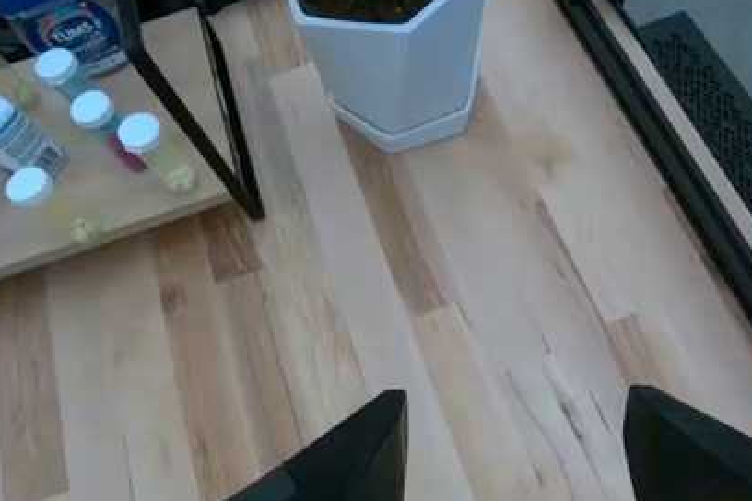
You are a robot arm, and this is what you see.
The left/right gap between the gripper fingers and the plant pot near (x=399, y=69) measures 5 centimetres to the left.
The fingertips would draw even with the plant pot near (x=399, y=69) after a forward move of 34 centimetres.
